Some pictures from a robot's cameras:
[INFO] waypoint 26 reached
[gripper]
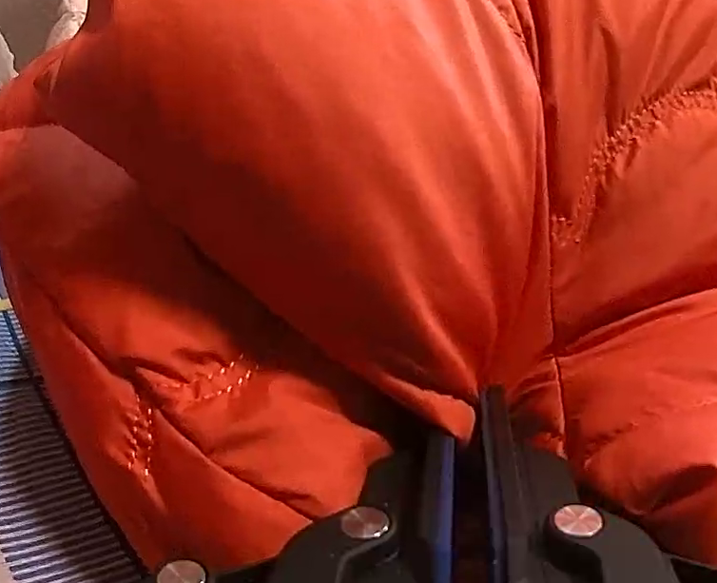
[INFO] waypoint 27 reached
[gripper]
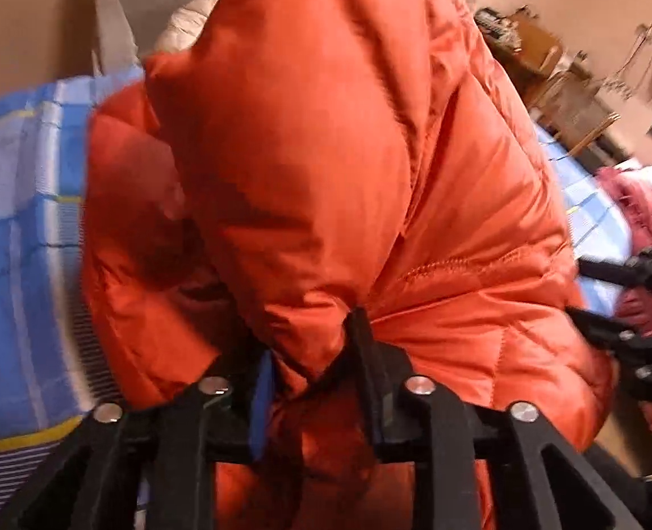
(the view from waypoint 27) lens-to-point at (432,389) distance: 7.7 cm
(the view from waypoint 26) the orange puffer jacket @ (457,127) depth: 9.8 cm
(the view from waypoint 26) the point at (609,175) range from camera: 11.6 cm
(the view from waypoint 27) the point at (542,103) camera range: 130.8 cm
